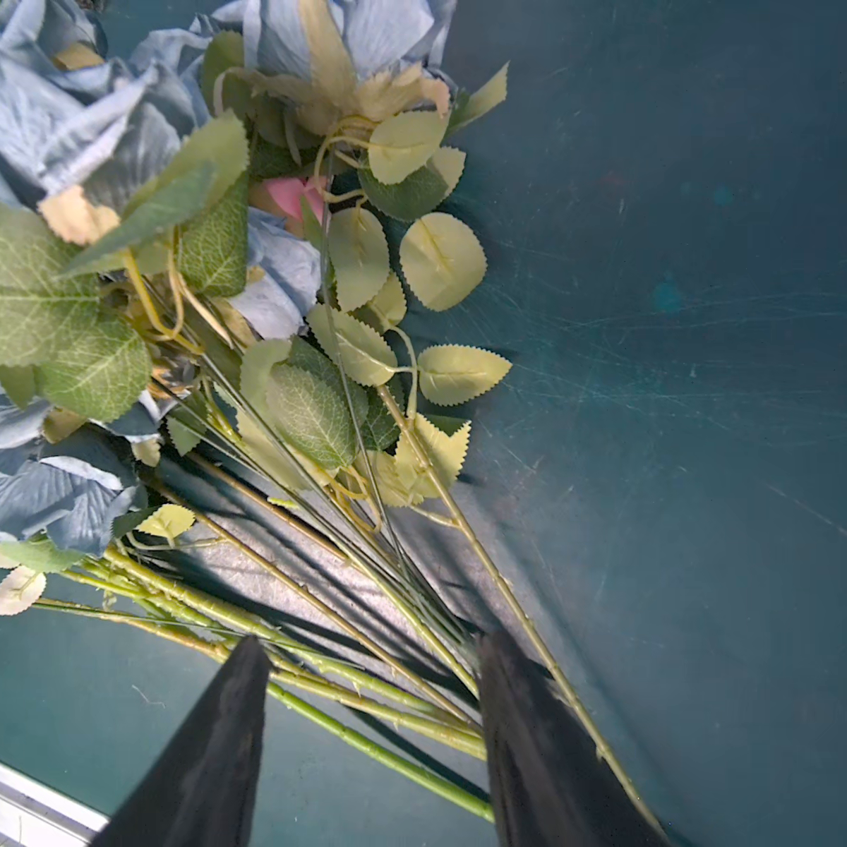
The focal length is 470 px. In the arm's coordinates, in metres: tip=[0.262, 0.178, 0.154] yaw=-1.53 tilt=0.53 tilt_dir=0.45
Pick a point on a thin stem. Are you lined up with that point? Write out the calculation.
Thin stem: pixel (427, 466)
Where the gripper would land: (430, 518)
Offset right in the image ≈ 0.000 m
Offset up in the image ≈ 0.025 m
Image right, in the arm's axes = (cos(yaw), sin(yaw)) = (cos(-1.53), sin(-1.53)) = (0.041, -0.999)
Image up, in the arm's axes = (-sin(yaw), cos(yaw)) = (0.999, 0.041)
Move = offset right * image right + offset up * image up = 0.000 * (0.041, -0.999) + 0.025 * (0.999, 0.041) = (0.025, 0.001) m
Goal = tip + move = (0.262, 0.178) + (0.025, 0.001) = (0.287, 0.179) m
Length of the move = sqrt(0.025^2 + 0.001^2) = 0.025 m
Lined up (within 0.02 m)? 0.025 >= 0.02, so no
